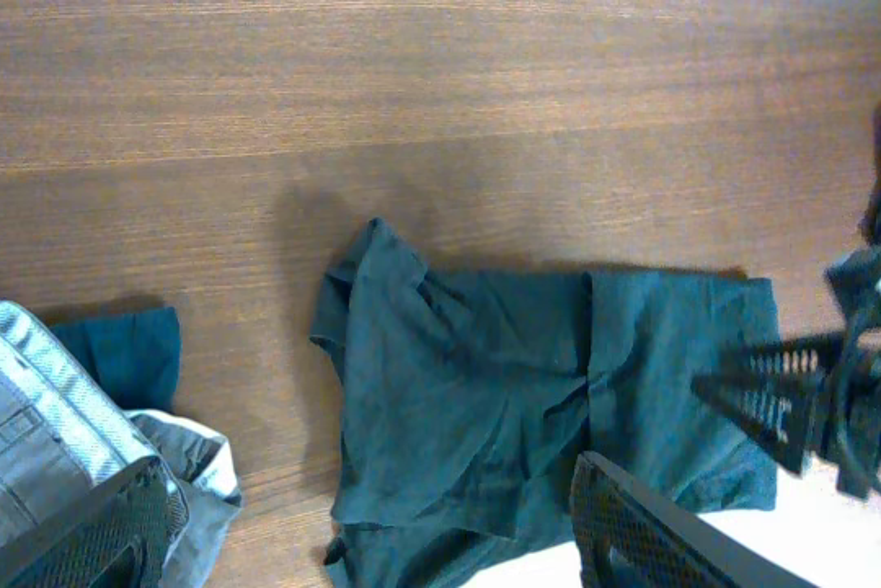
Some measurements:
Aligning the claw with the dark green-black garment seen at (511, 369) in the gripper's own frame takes 11.4 centimeters to the right and 17.6 centimeters down.
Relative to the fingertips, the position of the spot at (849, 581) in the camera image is lower.
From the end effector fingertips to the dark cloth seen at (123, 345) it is 31.6 centimeters.
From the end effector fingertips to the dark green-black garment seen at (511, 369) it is 36.2 centimeters.
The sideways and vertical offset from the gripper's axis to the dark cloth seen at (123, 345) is 17.1 centimeters to the left and 11.8 centimeters down.
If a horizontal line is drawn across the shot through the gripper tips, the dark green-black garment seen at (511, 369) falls above it.
